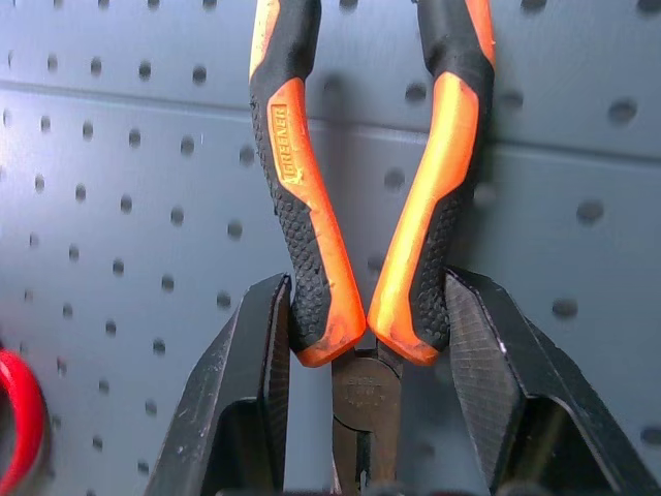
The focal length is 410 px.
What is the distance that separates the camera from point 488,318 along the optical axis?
0.236 ft

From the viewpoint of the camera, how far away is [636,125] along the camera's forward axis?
99 millimetres

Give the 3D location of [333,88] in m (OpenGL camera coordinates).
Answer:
(0.002, 0.048, -0.120)

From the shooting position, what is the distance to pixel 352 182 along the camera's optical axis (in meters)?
0.121

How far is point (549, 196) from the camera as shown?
105 mm

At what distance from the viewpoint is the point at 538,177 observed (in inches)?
4.16

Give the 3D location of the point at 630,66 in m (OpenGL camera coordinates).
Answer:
(0.074, 0.044, -0.098)

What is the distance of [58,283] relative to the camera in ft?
0.533

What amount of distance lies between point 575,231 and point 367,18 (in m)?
0.082

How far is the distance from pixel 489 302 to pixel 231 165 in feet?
0.298

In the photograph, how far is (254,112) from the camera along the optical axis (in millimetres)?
90

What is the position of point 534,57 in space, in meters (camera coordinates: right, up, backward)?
(0.053, 0.049, -0.103)

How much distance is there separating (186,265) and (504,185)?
0.104 m

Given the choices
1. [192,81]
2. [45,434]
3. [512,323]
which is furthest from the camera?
[45,434]

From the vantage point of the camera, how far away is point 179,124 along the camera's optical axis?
0.453 ft

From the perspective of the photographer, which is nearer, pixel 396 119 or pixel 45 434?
pixel 396 119

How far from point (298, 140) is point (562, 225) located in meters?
0.072

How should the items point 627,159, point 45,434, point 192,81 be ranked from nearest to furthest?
point 627,159, point 192,81, point 45,434

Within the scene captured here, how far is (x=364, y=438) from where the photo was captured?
0.296ft

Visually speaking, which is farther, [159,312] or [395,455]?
[159,312]

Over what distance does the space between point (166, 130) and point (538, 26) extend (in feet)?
0.381

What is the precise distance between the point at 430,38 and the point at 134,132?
107 millimetres
